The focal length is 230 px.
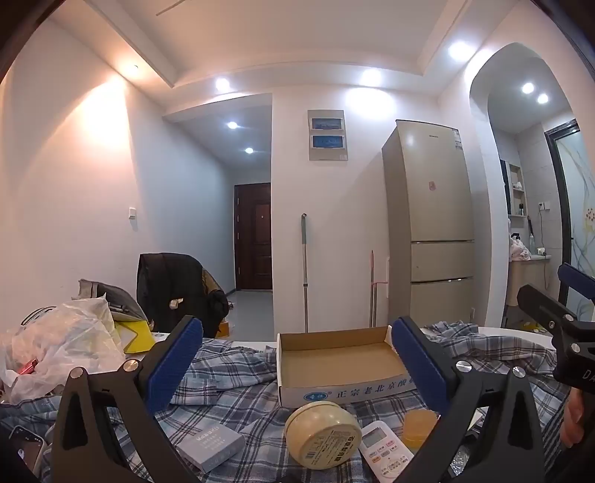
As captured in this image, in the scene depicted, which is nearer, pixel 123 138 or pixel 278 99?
pixel 123 138

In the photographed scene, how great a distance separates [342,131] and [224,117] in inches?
58.02

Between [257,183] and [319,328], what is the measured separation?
347.7 cm

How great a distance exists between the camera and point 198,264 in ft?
4.760

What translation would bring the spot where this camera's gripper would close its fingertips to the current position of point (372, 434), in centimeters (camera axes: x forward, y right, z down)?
(4.8, 8.2, 16.5)

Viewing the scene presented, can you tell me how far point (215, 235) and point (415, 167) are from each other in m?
3.187

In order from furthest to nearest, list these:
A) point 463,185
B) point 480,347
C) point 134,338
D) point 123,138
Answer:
point 123,138 → point 463,185 → point 134,338 → point 480,347

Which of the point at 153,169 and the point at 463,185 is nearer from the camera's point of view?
the point at 463,185

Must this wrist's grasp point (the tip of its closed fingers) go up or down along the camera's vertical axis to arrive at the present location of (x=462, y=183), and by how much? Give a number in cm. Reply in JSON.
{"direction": "up", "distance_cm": 49.0}

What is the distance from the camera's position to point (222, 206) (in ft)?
12.693

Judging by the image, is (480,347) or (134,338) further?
(134,338)

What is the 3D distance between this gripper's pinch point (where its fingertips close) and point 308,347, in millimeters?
342

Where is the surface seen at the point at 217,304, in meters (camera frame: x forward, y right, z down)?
(1.415, -0.524, 0.356)

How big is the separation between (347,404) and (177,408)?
0.776 ft

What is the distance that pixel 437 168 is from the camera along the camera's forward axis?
1211 mm

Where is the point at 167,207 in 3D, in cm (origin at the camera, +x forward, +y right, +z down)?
(221.1, -144.2, -47.7)

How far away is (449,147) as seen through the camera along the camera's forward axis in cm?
119.3

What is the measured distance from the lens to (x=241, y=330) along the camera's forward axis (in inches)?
93.58

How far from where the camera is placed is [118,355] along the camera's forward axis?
9.63 inches

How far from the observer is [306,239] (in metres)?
1.781

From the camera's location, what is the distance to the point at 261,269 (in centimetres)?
444.6

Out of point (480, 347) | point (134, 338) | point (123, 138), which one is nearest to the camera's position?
point (480, 347)

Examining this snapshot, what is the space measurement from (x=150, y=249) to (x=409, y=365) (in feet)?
7.817

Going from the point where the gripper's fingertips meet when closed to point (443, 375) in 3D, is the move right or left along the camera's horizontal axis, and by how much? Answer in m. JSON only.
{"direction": "right", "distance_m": 0.053}

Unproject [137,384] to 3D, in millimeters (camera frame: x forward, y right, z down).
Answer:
(54, -55, 46)

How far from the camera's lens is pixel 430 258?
124.0 centimetres

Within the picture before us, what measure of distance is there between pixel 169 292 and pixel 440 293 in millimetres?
1754
